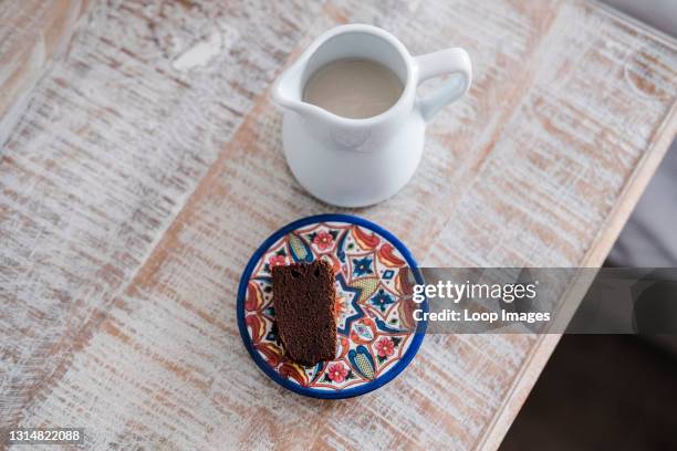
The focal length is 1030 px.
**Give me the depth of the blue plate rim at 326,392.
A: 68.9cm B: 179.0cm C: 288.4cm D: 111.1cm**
A

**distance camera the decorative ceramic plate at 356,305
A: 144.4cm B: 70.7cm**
B

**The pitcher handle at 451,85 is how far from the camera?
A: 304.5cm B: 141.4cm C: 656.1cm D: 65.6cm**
D

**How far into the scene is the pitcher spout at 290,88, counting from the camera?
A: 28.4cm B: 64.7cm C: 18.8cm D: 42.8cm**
B

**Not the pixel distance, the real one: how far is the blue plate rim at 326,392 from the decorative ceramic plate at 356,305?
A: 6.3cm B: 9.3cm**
A

